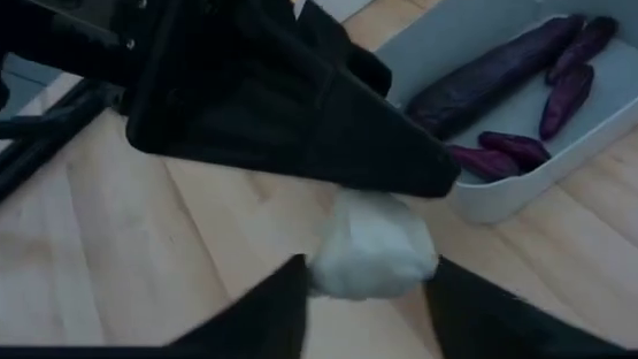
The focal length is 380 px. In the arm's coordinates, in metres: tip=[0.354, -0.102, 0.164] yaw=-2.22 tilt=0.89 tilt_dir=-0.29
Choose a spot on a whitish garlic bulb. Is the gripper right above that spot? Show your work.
Whitish garlic bulb: at (375, 260)
Where the gripper would land: (372, 270)
Error right in the picture ~ 0.006 m
Error up in the picture ~ -0.003 m
Picture right, in the arm's axes = (cos(yaw), sin(yaw)) = (cos(-2.22), sin(-2.22)) = (-0.605, -0.797)
Picture up, in the arm's axes = (-sin(yaw), cos(yaw)) = (0.797, -0.605)
Move = error right * picture right + error up * picture up = 0.006 * (-0.605, -0.797) + (-0.003) * (0.797, -0.605) = (-0.006, -0.003) m
Target = tip + move = (0.354, -0.102) + (-0.006, -0.003) = (0.348, -0.105) m
Length of the move = sqrt((-0.006)**2 + (-0.003)**2) = 0.007 m
Lined up (within 0.02 m)? 0.007 < 0.02, so yes
